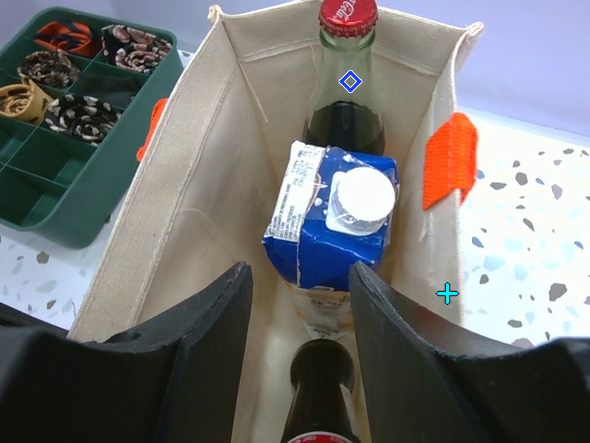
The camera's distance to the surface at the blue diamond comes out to 20.4 centimetres.
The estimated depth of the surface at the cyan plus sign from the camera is 15.6 centimetres.
